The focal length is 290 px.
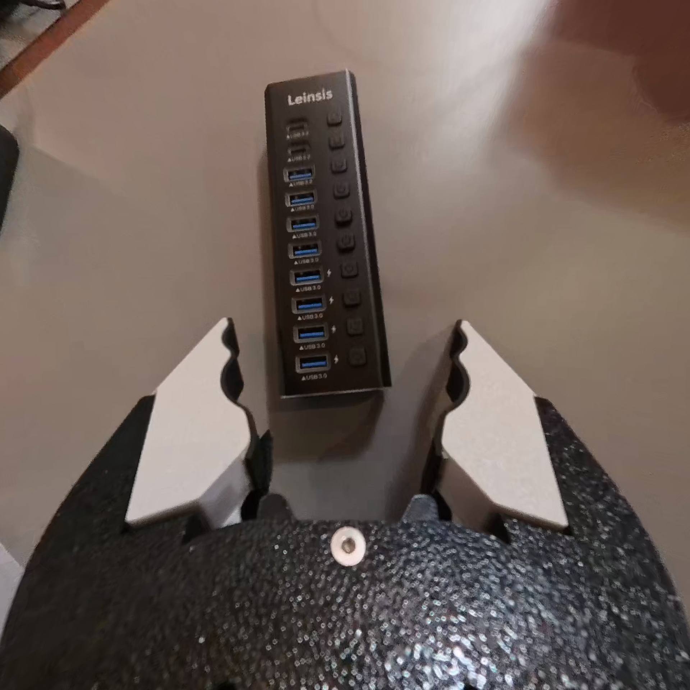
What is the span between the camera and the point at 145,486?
62 mm

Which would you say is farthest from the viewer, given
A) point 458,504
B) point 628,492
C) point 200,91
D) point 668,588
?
point 200,91

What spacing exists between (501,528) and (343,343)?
0.086 metres

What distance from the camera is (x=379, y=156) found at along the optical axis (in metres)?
0.169

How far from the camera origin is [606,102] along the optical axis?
0.161m

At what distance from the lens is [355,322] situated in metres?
0.129

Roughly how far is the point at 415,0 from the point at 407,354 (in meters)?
0.226

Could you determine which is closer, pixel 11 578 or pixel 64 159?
pixel 11 578

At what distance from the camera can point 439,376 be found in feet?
0.480

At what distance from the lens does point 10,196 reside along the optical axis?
0.610 feet

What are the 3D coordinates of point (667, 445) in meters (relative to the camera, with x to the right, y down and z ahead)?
(0.147, 0.046, 0.132)

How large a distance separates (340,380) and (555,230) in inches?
5.46

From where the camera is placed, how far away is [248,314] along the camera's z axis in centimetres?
16.0

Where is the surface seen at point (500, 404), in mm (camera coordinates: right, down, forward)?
(45, 17, 83)

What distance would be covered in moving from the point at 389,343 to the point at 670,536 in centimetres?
14.8

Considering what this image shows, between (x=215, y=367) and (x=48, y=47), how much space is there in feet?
0.960

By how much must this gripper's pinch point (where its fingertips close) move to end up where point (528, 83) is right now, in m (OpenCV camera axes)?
(0.106, -0.136, 0.015)

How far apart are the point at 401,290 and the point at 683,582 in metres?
0.176

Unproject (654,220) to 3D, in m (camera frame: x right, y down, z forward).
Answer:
(0.159, -0.064, 0.149)

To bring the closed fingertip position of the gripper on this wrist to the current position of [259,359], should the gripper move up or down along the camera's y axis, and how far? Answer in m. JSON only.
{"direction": "down", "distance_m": 0.023}

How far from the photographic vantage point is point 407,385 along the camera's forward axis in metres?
0.147

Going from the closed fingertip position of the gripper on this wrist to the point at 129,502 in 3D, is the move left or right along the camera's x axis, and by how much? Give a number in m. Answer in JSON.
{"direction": "left", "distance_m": 0.044}

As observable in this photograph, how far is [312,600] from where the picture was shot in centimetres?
4.4

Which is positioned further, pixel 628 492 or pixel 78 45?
pixel 78 45

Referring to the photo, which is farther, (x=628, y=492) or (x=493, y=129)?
(x=493, y=129)

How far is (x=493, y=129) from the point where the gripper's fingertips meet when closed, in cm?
13.7

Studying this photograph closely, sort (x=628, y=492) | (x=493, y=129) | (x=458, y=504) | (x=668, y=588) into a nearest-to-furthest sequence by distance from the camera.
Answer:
(x=668, y=588) → (x=458, y=504) → (x=628, y=492) → (x=493, y=129)
